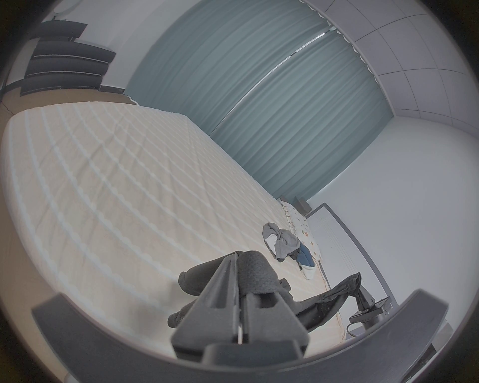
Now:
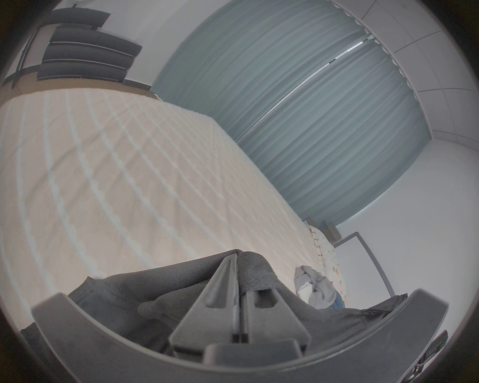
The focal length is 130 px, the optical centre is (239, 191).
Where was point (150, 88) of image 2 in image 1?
[123, 91]
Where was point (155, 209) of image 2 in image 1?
[159, 179]
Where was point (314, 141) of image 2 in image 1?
[278, 127]
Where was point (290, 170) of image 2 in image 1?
[259, 155]
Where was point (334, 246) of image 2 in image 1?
[306, 217]
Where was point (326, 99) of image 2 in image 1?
[287, 90]
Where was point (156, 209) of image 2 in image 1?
[160, 179]
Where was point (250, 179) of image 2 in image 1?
[221, 164]
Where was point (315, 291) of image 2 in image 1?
[279, 239]
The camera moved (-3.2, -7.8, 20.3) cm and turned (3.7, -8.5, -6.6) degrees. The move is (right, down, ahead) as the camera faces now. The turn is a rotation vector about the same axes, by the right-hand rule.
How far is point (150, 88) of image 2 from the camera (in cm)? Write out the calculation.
Match in image 1: (123, 91)
Lens distortion: too large to triangulate
Depth by eye ≈ 141.1 cm
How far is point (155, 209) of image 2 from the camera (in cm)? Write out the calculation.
Match in image 1: (159, 179)
Lens distortion: too large to triangulate
Depth by eye ≈ 24.0 cm
